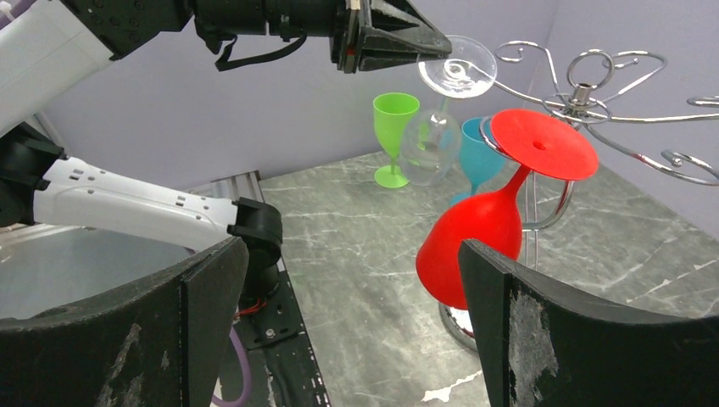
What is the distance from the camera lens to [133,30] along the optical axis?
0.278 meters

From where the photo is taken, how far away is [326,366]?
471 mm

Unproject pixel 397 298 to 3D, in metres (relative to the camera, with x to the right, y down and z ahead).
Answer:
(0.046, 0.143, 0.548)

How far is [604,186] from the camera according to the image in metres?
0.740

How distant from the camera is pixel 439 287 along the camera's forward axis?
0.338 m

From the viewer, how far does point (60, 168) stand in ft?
1.260

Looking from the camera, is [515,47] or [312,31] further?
[515,47]

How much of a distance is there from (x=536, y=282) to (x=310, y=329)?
0.462m

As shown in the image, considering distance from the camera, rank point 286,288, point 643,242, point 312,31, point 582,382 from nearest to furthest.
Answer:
1. point 582,382
2. point 312,31
3. point 286,288
4. point 643,242

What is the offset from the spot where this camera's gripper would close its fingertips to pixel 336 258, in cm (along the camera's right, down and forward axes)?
(-4.3, 7.4, 45.6)

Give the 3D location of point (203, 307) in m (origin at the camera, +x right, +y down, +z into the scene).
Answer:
(-0.049, 0.032, 0.111)

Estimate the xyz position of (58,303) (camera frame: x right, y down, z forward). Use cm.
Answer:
(-45.7, 15.1, 54.0)

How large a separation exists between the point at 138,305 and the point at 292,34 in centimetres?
27.5

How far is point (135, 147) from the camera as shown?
25.42 inches

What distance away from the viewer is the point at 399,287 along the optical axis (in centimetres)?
56.0

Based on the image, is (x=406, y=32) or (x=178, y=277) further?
(x=406, y=32)

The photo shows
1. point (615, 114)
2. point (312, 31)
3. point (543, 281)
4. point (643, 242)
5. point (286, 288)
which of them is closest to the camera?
point (543, 281)

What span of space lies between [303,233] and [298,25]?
0.404 metres

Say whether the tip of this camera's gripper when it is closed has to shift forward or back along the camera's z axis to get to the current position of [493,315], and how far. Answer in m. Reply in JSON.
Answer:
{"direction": "back", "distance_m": 0.040}

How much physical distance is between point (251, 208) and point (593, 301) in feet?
1.449

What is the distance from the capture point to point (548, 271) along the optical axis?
581 millimetres

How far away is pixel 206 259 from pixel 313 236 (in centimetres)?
52.8

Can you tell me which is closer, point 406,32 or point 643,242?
point 406,32

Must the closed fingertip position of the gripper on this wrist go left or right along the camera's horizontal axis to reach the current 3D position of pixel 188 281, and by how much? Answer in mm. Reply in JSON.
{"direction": "left", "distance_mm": 43}

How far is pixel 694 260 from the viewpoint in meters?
0.596

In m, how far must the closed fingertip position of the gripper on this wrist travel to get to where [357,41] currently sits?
0.208

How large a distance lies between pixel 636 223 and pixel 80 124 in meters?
0.971
